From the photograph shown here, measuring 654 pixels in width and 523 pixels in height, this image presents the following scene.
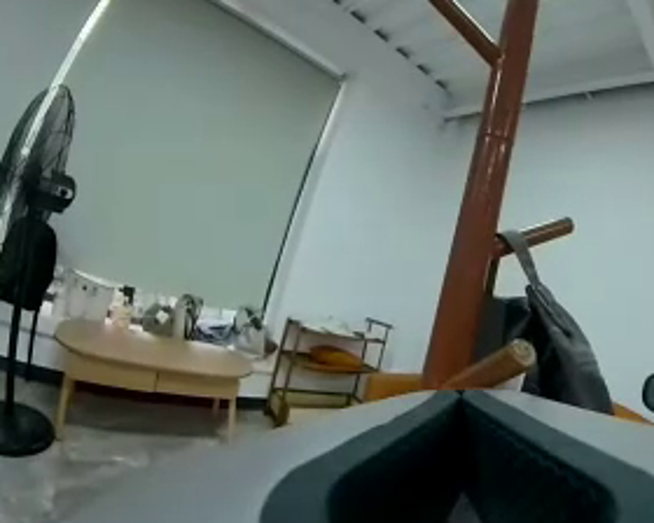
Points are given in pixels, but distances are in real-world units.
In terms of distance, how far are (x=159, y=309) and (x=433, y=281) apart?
1.90 metres

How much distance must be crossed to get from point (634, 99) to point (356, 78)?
2000 millimetres

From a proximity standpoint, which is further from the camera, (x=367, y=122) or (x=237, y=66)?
(x=367, y=122)

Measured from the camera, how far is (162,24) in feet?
6.71

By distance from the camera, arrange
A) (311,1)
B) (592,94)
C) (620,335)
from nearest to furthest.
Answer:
(620,335) → (592,94) → (311,1)

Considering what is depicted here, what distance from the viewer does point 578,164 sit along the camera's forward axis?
178.0 centimetres

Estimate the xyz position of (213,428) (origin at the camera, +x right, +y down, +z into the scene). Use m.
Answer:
(-0.692, 0.958, 2.079)

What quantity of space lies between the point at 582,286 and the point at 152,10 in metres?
3.16

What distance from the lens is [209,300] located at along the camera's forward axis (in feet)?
8.16

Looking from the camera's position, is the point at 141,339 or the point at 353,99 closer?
the point at 141,339

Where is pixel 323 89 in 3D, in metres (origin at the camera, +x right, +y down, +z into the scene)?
(-0.083, -1.295, 2.572)

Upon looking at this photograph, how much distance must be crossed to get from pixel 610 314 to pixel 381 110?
2.20m

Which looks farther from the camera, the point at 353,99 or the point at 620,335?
the point at 353,99

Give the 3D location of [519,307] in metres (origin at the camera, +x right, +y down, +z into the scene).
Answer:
(0.151, 0.041, 0.254)

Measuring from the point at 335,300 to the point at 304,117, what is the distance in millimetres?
1361

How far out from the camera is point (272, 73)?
239.2 centimetres

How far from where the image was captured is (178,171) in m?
2.28

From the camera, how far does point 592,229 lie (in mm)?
1634

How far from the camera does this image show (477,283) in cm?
24.5

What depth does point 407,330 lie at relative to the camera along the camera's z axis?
2.79 metres

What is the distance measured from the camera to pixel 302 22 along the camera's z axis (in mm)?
2224

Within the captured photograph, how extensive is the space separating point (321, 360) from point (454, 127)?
2.27 m

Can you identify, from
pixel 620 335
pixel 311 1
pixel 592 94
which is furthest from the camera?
pixel 311 1
